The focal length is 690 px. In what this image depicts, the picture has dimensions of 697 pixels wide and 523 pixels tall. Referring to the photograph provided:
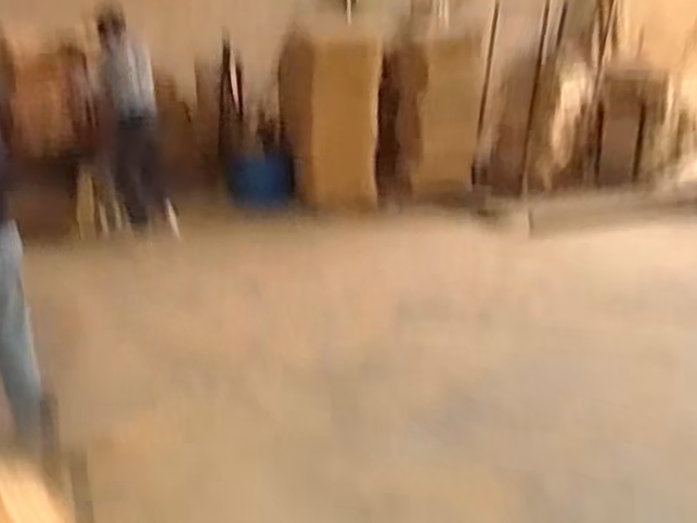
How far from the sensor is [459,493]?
9.179 feet

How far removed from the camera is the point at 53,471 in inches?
58.80

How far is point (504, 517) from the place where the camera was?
270.8cm

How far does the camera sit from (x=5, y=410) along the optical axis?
2461 mm

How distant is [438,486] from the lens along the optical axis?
111.49 inches

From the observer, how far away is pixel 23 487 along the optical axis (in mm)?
1361

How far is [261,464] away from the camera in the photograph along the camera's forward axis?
2.83 m
